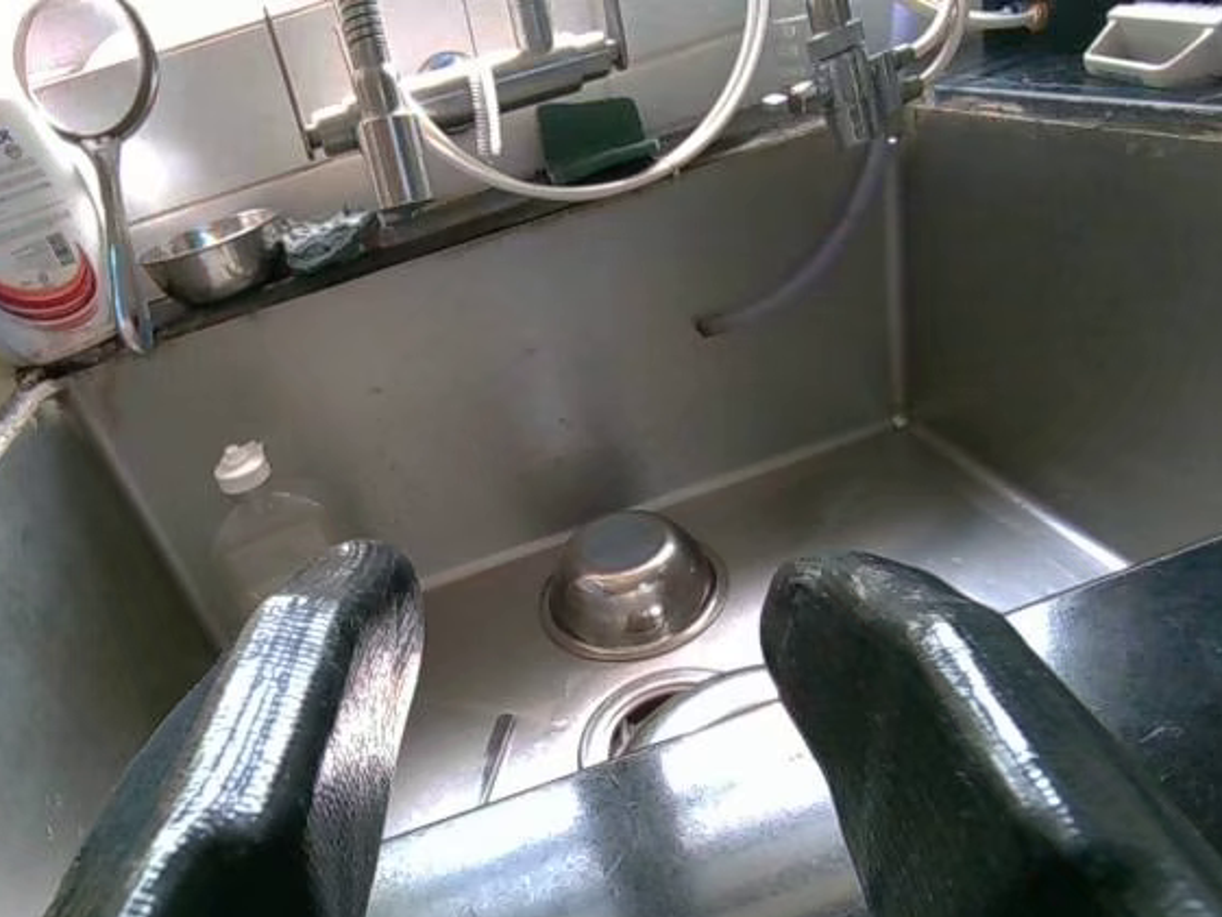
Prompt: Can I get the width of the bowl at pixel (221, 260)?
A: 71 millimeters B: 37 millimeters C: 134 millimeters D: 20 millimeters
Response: A

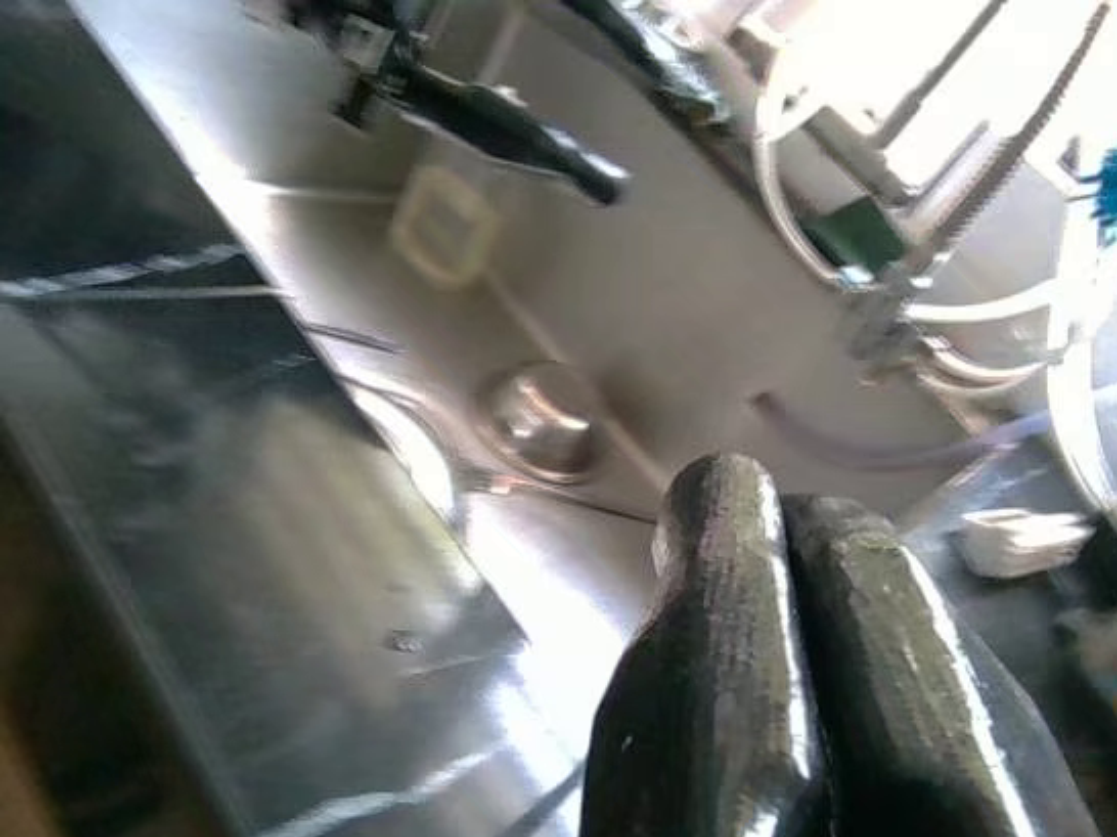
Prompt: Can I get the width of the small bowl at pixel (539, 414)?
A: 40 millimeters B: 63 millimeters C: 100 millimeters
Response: C

